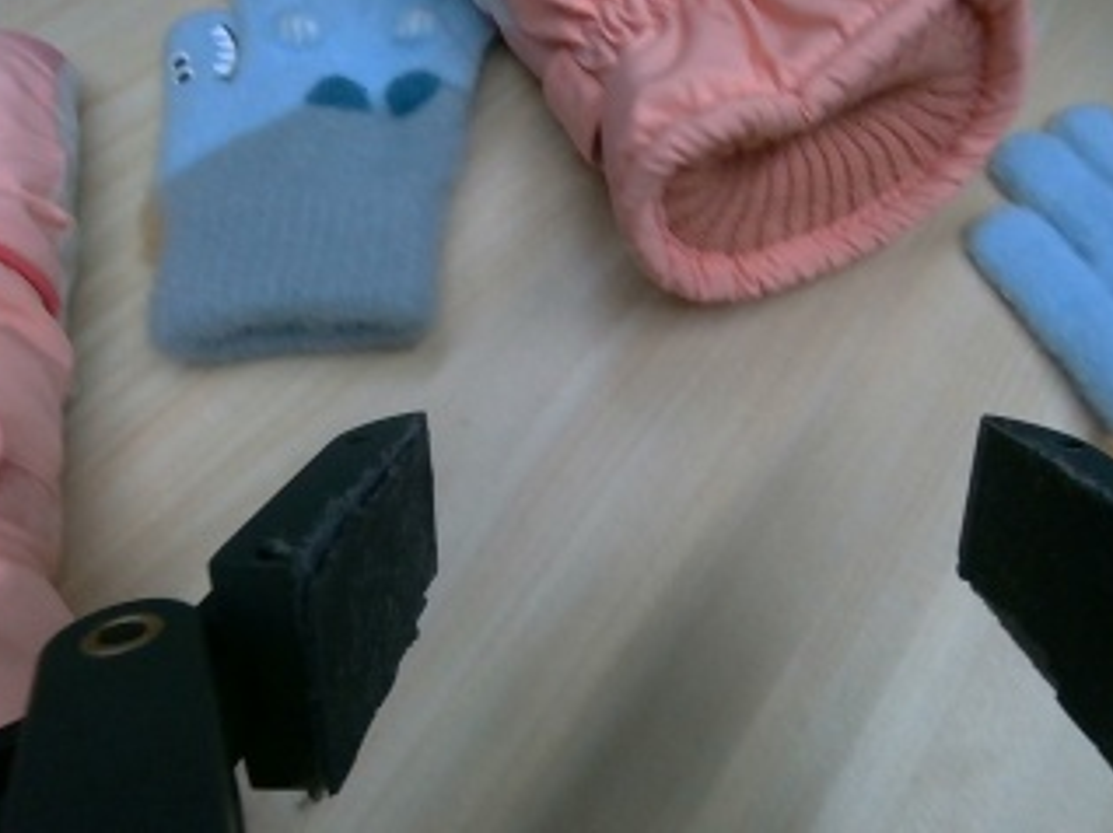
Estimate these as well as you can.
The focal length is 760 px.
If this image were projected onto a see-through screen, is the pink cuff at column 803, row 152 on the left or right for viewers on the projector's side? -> right
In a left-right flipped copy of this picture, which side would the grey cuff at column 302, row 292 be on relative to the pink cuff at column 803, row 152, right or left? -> right
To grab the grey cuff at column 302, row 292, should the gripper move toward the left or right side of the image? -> left
